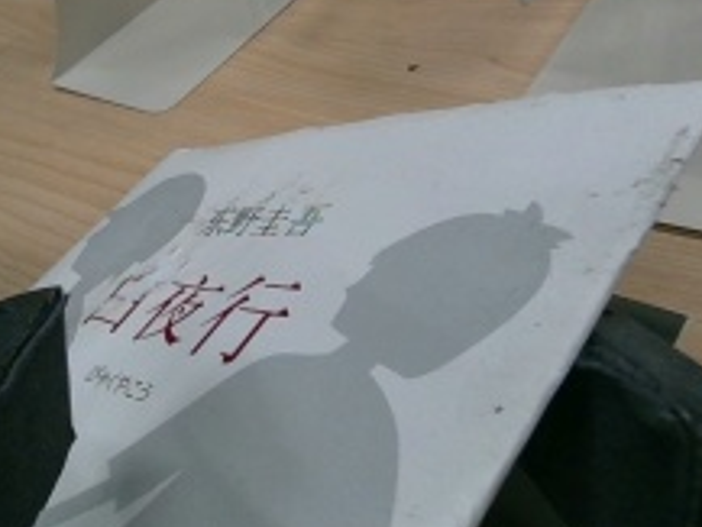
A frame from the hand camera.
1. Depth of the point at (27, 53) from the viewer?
approx. 39 centimeters
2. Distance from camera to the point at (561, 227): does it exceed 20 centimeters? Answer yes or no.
no
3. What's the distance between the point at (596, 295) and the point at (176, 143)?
approx. 23 centimeters
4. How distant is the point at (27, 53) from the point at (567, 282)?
approx. 38 centimeters
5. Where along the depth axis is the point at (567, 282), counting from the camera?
approx. 9 centimeters
